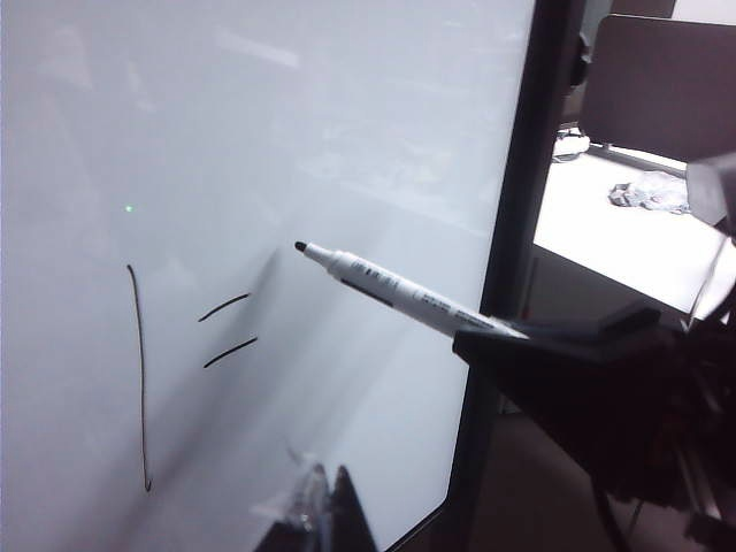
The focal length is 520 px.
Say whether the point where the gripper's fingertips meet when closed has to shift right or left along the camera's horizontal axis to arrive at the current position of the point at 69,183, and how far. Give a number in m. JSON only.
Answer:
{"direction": "left", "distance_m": 0.101}

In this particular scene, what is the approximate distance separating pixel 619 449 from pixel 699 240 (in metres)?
0.94

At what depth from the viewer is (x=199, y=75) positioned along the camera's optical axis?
0.20 metres

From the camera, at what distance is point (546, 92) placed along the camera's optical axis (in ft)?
1.16

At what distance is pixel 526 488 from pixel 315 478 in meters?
1.15

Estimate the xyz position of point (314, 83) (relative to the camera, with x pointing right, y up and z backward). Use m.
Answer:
(-0.029, 0.090, -0.242)

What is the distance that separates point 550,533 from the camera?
124.9 cm

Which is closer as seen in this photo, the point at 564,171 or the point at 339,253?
the point at 339,253

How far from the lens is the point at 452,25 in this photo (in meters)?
0.29

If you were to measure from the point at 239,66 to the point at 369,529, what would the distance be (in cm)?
39.2

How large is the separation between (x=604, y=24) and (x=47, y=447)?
168.3 cm

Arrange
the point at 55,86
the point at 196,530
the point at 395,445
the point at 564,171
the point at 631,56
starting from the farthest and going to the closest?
the point at 631,56
the point at 564,171
the point at 395,445
the point at 196,530
the point at 55,86

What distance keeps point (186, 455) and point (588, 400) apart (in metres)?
0.20

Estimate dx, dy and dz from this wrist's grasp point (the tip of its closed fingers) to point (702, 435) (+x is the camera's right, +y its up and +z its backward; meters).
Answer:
(0.111, -0.012, -0.070)

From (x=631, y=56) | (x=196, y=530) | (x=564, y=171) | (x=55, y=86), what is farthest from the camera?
(x=631, y=56)

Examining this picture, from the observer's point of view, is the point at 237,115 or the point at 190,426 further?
the point at 190,426

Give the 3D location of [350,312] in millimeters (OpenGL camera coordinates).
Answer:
(-17, -22, -323)

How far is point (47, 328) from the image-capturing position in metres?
0.20

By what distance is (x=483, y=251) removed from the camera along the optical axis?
0.40 metres

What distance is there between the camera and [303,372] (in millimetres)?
314

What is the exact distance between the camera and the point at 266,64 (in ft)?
0.73

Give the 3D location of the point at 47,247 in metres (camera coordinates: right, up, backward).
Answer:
(-0.120, 0.011, -0.191)

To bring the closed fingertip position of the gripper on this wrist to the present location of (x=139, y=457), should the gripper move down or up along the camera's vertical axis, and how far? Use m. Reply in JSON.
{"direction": "down", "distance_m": 0.050}

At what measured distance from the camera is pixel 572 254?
2.945 feet

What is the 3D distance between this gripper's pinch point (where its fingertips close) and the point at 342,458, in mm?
300

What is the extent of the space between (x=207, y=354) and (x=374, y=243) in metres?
0.12

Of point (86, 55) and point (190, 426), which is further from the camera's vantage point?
point (190, 426)
